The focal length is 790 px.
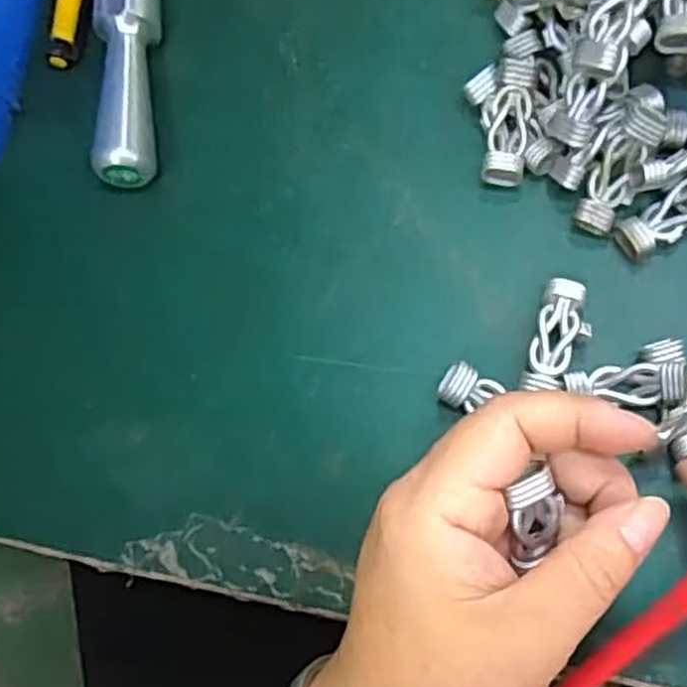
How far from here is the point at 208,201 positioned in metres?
0.329

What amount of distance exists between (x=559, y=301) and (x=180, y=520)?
0.160m

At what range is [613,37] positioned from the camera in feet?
0.870

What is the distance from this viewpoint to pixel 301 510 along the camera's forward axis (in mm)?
288

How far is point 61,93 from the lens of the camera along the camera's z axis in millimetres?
352

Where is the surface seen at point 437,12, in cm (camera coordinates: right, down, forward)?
(4.0, -12.8, 32.5)

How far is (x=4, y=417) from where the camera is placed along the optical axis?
326 mm

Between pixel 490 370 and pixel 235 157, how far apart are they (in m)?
0.133

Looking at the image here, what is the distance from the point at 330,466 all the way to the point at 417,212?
101 millimetres

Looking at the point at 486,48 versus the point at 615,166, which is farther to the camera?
the point at 486,48

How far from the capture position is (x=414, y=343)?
0.967ft

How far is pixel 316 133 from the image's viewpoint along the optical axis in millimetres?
325

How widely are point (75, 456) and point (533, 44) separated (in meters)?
0.232

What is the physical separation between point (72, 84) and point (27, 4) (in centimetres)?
3.3

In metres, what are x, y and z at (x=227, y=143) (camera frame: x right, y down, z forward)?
(-0.041, -0.076, 0.334)

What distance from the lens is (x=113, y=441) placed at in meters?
0.313

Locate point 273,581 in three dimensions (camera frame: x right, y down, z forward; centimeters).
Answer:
(-2.3, 8.7, 28.5)

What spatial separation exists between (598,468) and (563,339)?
0.204 feet

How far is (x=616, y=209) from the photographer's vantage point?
11.22 inches

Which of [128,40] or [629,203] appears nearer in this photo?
[629,203]

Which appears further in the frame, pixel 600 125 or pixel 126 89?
pixel 126 89
